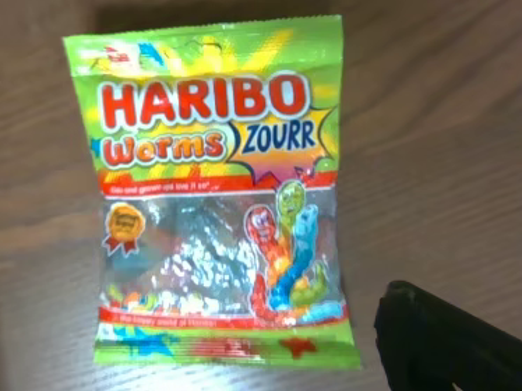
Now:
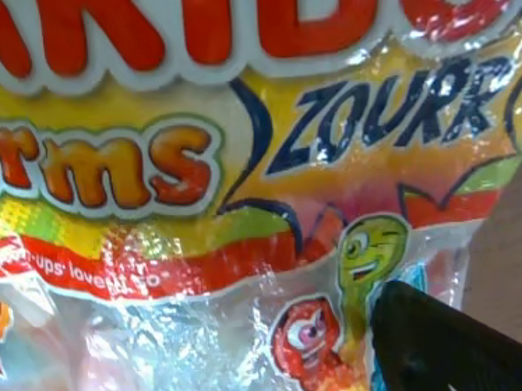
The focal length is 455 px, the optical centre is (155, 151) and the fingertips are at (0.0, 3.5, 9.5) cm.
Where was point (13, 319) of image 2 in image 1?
[145, 225]
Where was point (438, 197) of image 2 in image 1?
[308, 172]
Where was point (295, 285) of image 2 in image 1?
[254, 198]
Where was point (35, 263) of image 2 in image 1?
[162, 188]
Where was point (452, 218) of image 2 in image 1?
[319, 184]
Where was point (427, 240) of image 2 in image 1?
[313, 197]
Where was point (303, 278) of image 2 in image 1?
[257, 197]
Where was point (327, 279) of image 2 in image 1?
[270, 202]
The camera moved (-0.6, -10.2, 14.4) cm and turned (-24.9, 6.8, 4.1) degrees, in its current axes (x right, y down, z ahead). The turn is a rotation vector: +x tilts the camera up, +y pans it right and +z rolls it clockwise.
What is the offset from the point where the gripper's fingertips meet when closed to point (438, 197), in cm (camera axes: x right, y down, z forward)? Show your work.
Match in image 1: (308, 172)
Lens distortion: small
With the camera's turn undone = (308, 172) rotated by (24.9, -6.8, -4.1) degrees = (253, -43)
Parallax in y = -43 - 197 = -240 px
Pixels from centre = -43 - 151 = -194 px
Depth = (focal length * move down - pixels from centre * move ahead) / parallax = (455 * (-10.2) - (-194) * 14.4) / (-240) = (-4641 - (-2793.6)) / (-240) = -1847.4 / (-240) = 7.7 cm
Right of the camera = (x - centre x) * depth / focal length = (438 - 155) * 7.7 / 455 = 4.8 cm
Down from the camera = (y - centre y) * depth / focal length = (197 - 151) * 7.7 / 455 = 0.8 cm
From the fingertips = (right, down, depth) - fingertips = (4.8, 0.8, 7.7) - (0.0, 3.5, 9.5) = (4.8, -2.7, -1.8) cm
Would the fingertips close on that exact spot? no
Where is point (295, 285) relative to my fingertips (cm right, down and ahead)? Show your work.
Match in image 1: (254, 198)
Lens distortion: small
With the camera's turn undone = (254, 198) rotated by (24.9, -6.8, -4.1) degrees = (197, -10)
Parallax in y = -10 - 285 = -295 px
Pixels from centre = -10 - 151 = -161 px
Depth = (focal length * move down - pixels from centre * move ahead) / parallax = (455 * (-10.2) - (-161) * 14.4) / (-295) = (-4641 - (-2318.4)) / (-295) = -2322.6 / (-295) = 7.9 cm
Right of the camera = (x - centre x) * depth / focal length = (295 - 155) * 7.9 / 455 = 2.4 cm
Down from the camera = (y - centre y) * depth / focal length = (285 - 151) * 7.9 / 455 = 2.3 cm
From the fingertips = (right, down, depth) - fingertips = (2.4, 2.3, 7.9) - (0.0, 3.5, 9.5) = (2.4, -1.2, -1.6) cm
Would the fingertips close on that exact spot? maybe
